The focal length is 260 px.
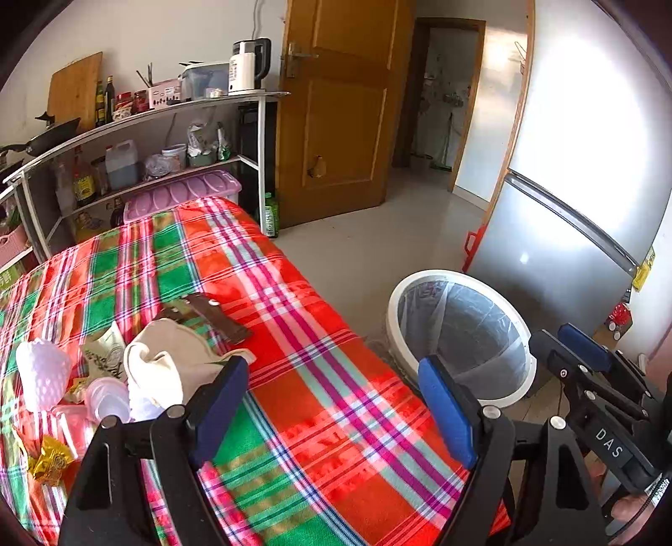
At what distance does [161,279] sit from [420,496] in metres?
0.335

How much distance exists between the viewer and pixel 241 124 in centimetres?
106.0

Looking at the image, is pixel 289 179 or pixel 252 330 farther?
pixel 289 179

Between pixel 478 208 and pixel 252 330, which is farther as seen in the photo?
pixel 478 208

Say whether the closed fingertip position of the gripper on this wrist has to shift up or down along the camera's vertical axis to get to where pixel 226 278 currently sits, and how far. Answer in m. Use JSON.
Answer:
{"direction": "up", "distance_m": 0.047}

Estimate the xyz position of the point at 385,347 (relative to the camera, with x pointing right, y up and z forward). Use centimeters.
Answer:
(6.8, -7.4, 32.3)

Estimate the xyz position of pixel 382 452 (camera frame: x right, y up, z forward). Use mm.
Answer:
(36, -116, 155)

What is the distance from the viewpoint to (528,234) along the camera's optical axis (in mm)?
542

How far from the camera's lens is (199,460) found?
0.055m

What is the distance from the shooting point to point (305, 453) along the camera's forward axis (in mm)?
150

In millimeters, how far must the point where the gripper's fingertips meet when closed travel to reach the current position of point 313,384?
76

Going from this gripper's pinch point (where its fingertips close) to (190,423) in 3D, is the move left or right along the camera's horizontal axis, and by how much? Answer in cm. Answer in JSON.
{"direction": "left", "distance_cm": 4.3}

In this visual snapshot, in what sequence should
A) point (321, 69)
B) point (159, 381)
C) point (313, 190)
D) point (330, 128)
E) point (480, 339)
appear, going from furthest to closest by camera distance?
point (313, 190)
point (330, 128)
point (321, 69)
point (480, 339)
point (159, 381)

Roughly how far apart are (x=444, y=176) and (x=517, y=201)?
8.814ft

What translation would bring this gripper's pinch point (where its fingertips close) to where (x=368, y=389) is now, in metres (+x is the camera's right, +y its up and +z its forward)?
(0.029, -0.045, 0.063)

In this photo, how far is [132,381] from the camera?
0.127m

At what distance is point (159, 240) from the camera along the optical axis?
322 millimetres

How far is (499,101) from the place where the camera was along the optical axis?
142.6 cm

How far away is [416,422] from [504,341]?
28.3 cm

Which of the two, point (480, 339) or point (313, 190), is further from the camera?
point (313, 190)

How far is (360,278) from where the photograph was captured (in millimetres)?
1127

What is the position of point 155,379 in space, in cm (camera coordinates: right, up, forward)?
(-10.0, -5.1, 11.5)

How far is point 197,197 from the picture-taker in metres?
0.884

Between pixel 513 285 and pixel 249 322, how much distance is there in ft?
2.394

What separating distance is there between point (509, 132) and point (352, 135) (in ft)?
4.999

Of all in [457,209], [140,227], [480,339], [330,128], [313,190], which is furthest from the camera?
[457,209]

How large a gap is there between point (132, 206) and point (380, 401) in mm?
1189
